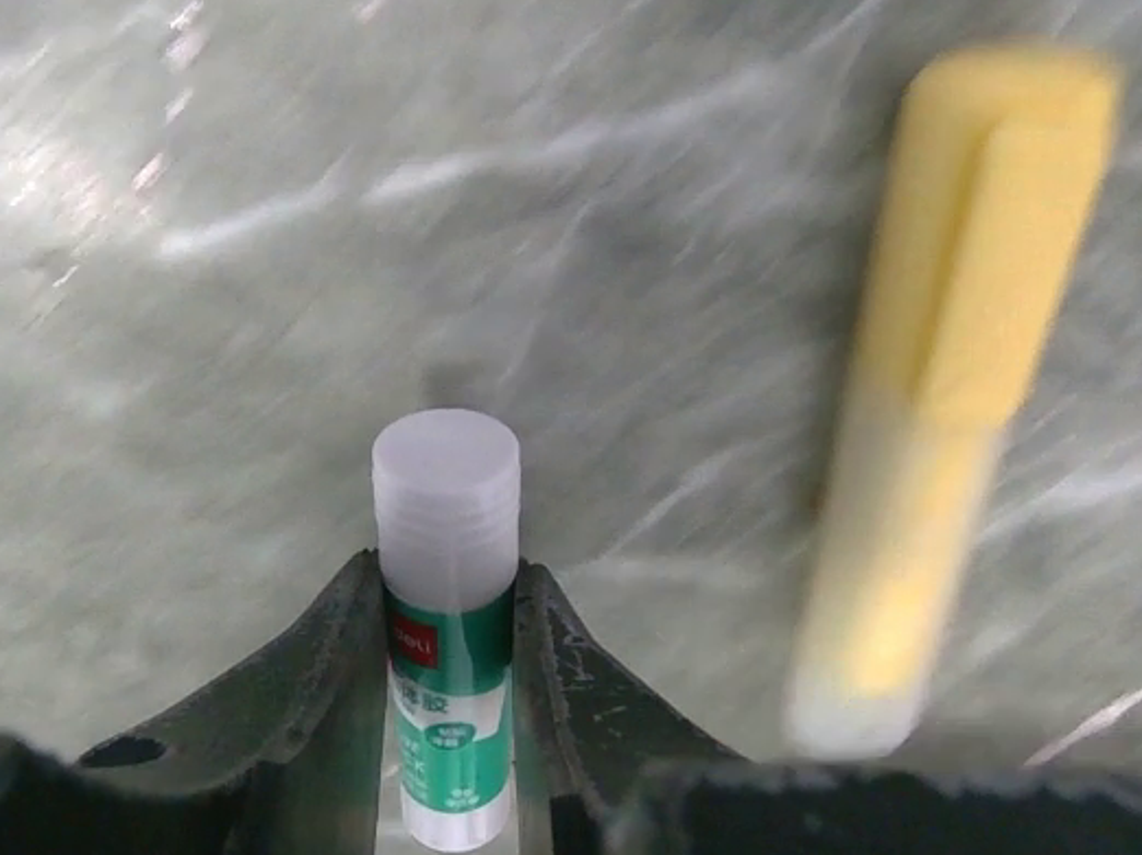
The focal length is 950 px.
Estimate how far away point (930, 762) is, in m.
0.193
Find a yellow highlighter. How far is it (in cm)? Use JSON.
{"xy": [1011, 108], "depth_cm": 10.4}
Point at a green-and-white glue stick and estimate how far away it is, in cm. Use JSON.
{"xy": [443, 453], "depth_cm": 12.1}
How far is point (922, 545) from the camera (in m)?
0.140
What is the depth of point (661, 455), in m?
0.147
